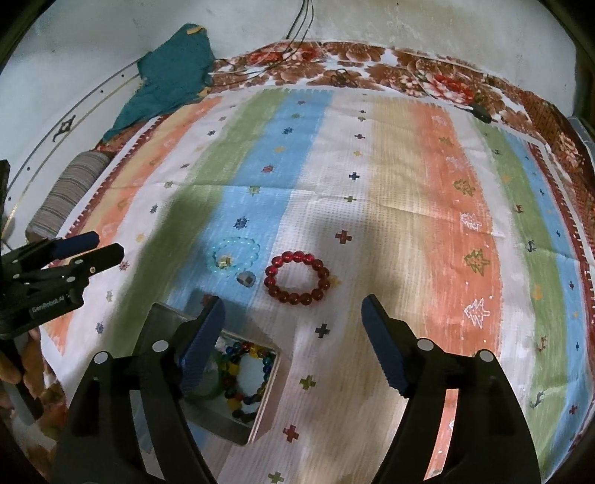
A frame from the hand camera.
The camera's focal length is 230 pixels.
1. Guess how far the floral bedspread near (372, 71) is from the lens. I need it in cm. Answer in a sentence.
Relative to the camera, the floral bedspread near (372, 71) sits at a depth of 53.4 cm.
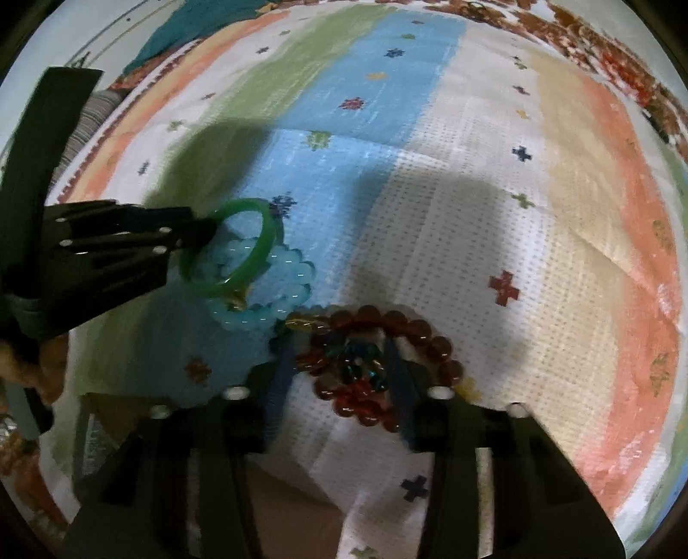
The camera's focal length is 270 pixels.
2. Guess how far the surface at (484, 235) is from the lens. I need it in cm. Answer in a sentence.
Relative to the camera, the surface at (484, 235) sits at a depth of 13.2 cm.
